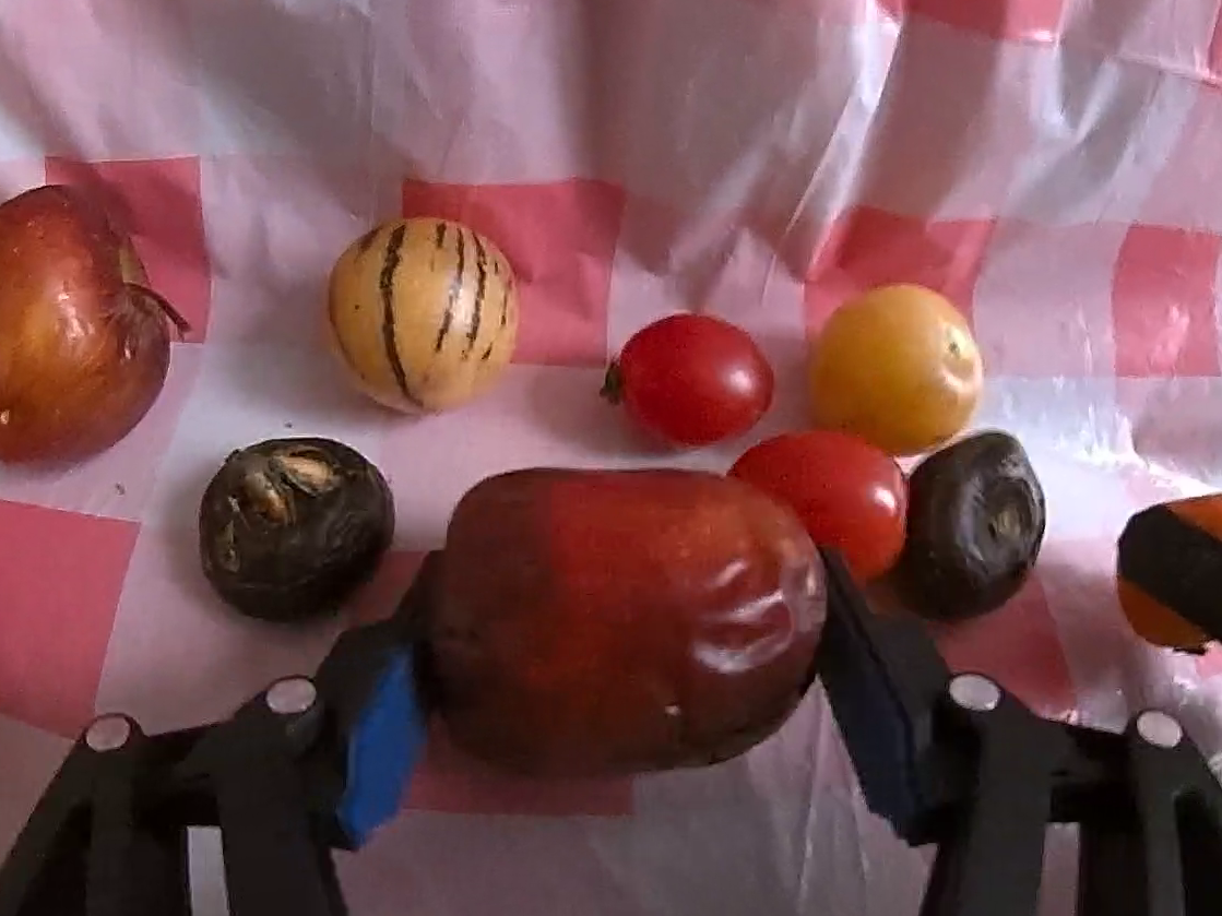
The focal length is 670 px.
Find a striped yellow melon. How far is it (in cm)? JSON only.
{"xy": [423, 313], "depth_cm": 13.1}
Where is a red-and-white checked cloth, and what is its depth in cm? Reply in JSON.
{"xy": [639, 92], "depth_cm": 13.7}
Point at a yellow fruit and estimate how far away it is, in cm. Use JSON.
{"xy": [894, 365], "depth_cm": 14.7}
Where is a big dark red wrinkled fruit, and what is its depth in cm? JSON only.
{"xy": [627, 616], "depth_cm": 8.5}
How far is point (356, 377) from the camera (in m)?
0.14
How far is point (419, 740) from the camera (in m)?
0.09
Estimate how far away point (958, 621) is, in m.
0.14
